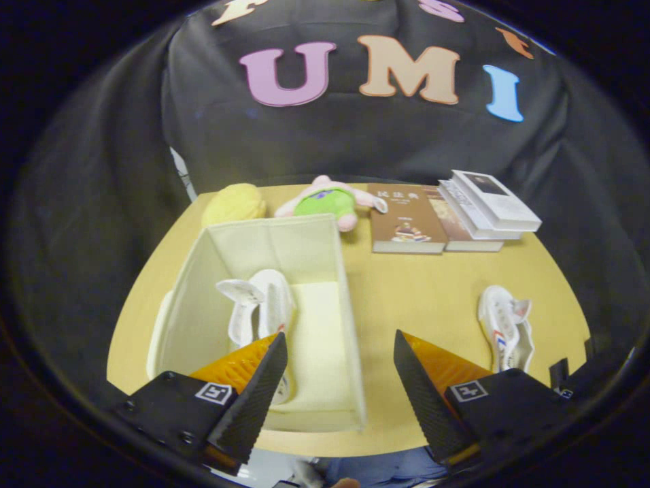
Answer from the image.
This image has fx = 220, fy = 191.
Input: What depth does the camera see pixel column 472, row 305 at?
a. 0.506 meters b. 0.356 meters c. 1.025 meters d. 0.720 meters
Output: b
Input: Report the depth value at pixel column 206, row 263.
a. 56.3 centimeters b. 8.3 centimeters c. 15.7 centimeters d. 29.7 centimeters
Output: d
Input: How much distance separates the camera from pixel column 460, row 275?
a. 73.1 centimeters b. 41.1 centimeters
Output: b
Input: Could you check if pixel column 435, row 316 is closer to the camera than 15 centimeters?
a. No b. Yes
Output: a
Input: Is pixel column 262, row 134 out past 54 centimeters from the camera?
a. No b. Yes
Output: b
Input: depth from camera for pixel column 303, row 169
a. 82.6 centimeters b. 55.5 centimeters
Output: a
